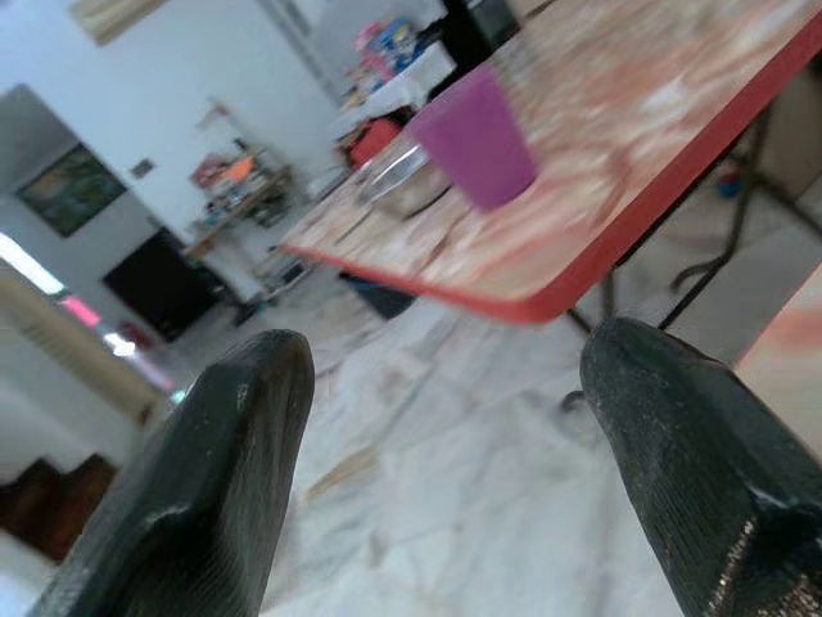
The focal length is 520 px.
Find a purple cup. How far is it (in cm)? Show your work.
Position in the image: (486, 136)
Edge pixels: (447, 172), (514, 115)
Span in the image = √((514 - 447)² + (172 - 115)²) = 88 px
Actual span ≈ 6.2 cm
Distance = focal length · actual span / span in the image = 520 · 6.2 / 88 = 36.6 cm
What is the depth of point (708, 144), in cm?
27.8
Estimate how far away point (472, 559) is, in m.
1.07
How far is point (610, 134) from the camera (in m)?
0.35
